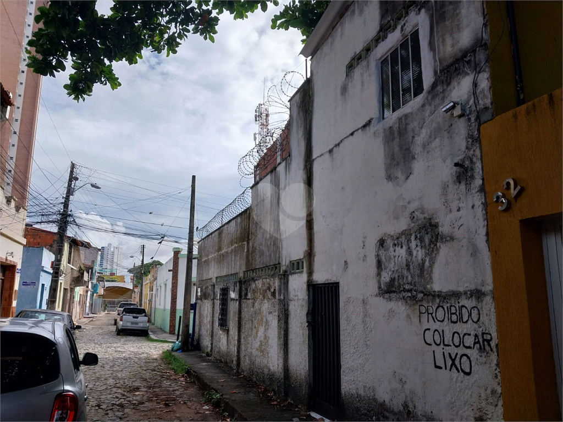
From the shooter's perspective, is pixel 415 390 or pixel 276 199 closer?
pixel 415 390

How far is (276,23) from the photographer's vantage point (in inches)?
304

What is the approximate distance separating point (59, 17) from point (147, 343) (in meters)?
16.6

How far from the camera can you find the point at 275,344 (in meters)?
8.02

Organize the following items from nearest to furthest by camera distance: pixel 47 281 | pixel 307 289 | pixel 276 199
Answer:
pixel 307 289 → pixel 276 199 → pixel 47 281

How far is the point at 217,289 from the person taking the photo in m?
13.1

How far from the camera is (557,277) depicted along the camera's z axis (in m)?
3.20

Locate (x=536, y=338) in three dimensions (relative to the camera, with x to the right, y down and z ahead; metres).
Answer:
(1.84, 0.92, 3.10)

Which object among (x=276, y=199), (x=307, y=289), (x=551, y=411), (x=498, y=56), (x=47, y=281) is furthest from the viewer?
(x=47, y=281)

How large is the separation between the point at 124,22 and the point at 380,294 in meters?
4.70

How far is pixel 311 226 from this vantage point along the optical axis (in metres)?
7.02

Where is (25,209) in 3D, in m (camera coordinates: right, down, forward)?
(-10.38, -0.06, 17.44)

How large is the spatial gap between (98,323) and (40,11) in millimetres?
35570

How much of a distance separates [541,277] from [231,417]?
545cm

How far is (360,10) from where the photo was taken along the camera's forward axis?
604cm

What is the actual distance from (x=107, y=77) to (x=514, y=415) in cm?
603

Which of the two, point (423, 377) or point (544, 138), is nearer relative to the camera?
point (544, 138)

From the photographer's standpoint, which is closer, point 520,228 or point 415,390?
point 520,228

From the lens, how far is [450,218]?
403cm

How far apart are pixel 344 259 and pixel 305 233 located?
4.60 ft

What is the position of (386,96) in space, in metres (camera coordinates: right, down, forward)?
(1.32, -1.45, 5.44)

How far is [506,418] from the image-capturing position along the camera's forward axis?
321cm

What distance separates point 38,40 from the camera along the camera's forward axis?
519 centimetres
